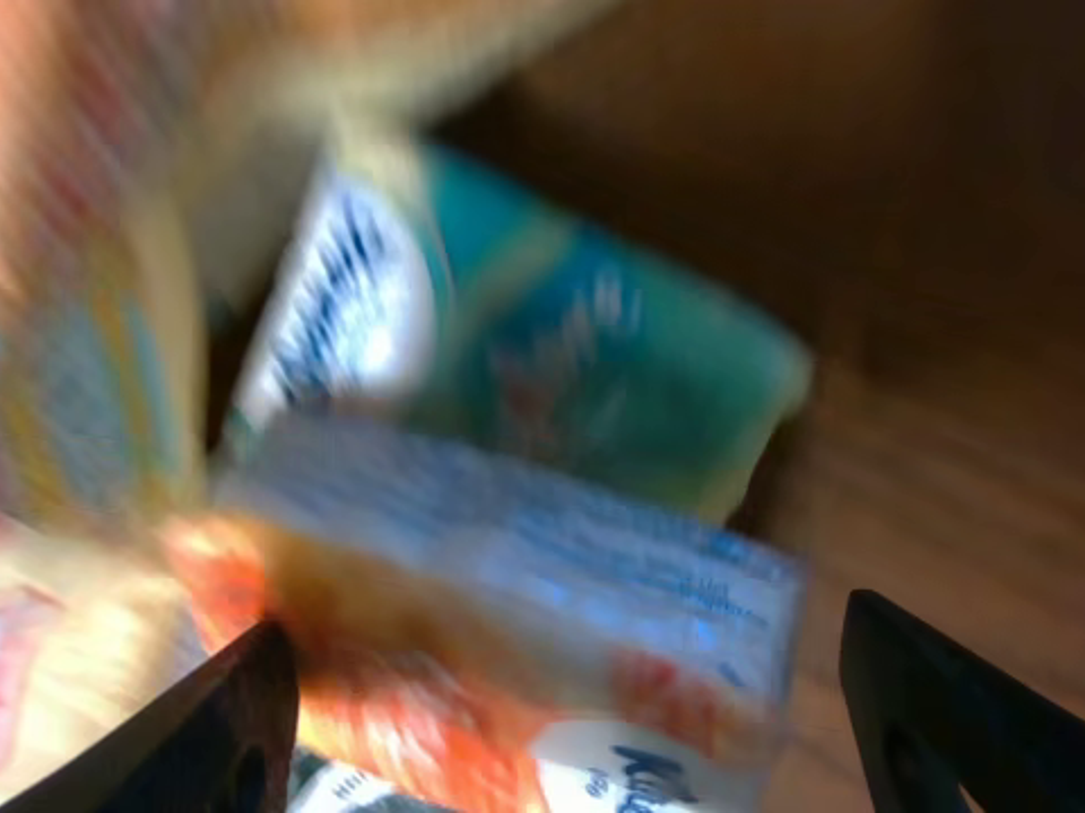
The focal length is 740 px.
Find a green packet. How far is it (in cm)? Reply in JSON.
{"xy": [471, 319], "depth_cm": 10.0}
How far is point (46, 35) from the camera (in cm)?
5.5
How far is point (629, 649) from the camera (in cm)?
8.2
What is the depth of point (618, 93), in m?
0.121
